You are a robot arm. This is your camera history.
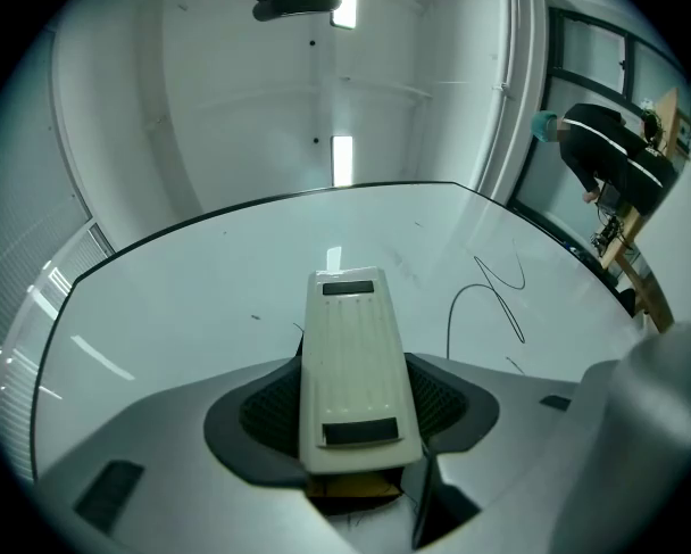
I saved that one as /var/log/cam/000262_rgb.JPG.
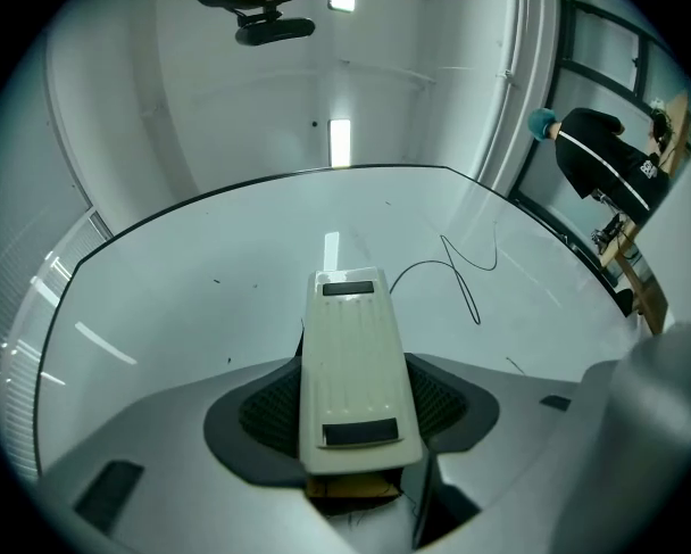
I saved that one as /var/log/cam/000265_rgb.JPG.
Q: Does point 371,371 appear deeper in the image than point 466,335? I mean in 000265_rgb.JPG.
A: no
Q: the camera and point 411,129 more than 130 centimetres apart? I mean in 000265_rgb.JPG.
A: yes
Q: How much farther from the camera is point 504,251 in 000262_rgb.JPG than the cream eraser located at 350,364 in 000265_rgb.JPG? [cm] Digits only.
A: 16.1
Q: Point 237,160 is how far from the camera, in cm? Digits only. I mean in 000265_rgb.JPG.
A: 138.9
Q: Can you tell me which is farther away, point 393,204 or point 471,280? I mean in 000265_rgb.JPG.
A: point 393,204
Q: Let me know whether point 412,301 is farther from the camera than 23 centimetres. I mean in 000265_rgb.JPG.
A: no
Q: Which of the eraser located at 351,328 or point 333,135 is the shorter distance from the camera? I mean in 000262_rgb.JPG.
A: eraser located at 351,328
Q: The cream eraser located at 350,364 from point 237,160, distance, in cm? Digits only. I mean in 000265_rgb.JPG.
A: 211.2
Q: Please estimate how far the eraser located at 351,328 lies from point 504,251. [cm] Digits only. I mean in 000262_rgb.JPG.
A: 31.4
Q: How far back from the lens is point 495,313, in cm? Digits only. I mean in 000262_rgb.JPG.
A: 14.2
